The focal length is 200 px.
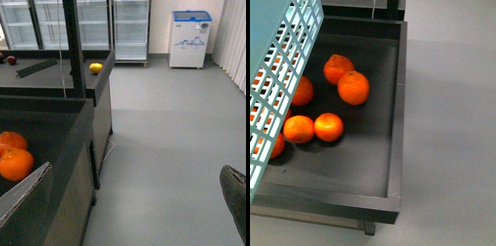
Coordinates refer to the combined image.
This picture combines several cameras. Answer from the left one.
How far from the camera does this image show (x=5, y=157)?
0.60 metres

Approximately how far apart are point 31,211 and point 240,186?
0.09m

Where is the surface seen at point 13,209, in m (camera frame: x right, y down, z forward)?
(-0.037, 0.029, 0.068)

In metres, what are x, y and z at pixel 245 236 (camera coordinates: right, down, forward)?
(0.050, 0.047, 0.083)

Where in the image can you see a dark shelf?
(7, 78)

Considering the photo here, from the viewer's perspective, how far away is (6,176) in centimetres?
58.9

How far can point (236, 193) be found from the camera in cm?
8.8

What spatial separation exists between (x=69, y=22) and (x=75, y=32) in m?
0.04

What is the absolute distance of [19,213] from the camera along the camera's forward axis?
7.1 centimetres

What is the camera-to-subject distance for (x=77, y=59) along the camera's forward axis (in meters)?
0.88

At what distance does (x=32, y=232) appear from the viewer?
8.0 centimetres

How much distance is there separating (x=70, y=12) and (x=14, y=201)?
0.89 metres

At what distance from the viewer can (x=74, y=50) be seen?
2.845 ft

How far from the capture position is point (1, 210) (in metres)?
0.07
